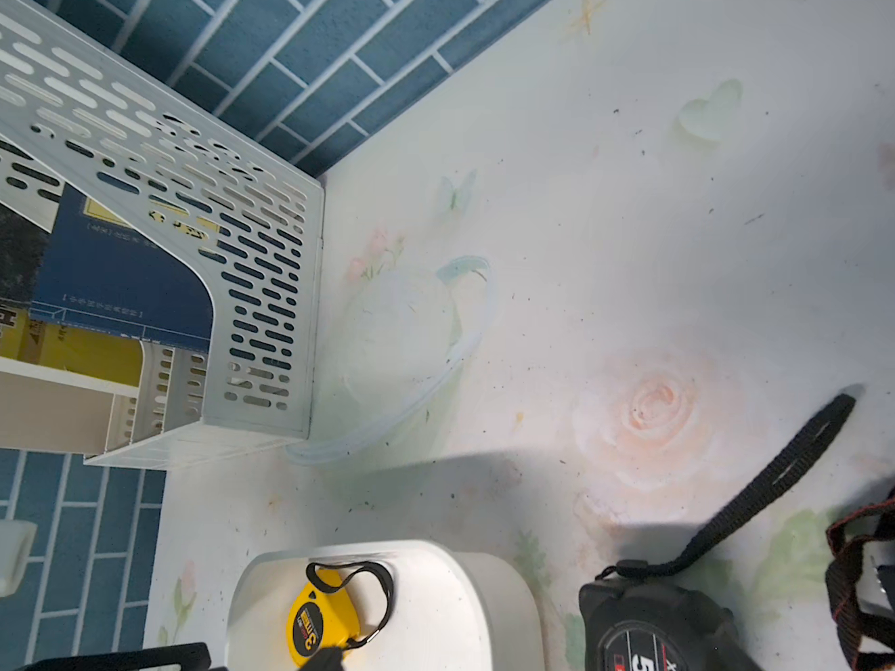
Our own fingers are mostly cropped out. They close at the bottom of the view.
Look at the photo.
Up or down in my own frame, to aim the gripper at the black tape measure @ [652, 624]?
down
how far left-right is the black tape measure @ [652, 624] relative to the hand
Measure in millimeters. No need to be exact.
right: 56 mm
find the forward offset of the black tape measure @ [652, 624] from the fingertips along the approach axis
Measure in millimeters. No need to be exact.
68 mm
